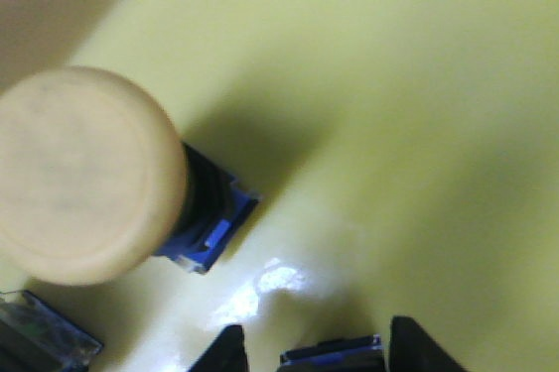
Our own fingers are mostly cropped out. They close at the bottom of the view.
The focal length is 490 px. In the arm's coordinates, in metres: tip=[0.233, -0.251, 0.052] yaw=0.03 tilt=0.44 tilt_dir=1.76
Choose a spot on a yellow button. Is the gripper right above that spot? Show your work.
Yellow button: at (93, 166)
Going straight down, the gripper lands at: (327, 361)
Offset right in the picture ≈ -0.036 m
Offset up in the picture ≈ 0.040 m
Picture right, in the arm's axes = (cos(yaw), sin(yaw)) = (cos(0.03), sin(0.03)) = (1.000, 0.030)
Picture up, in the arm's axes = (-sin(yaw), cos(yaw)) = (-0.030, 1.000)
Move = offset right × picture right + offset up × picture up = -0.036 × (1.000, 0.030) + 0.040 × (-0.030, 1.000) = (-0.037, 0.039) m
New position = tip + move = (0.233, -0.251) + (-0.037, 0.039) = (0.196, -0.212) m
Distance to move = √((-0.037)² + 0.039²) = 0.054 m
Lined up (within 0.02 m)? 0.054 ≥ 0.02, so no
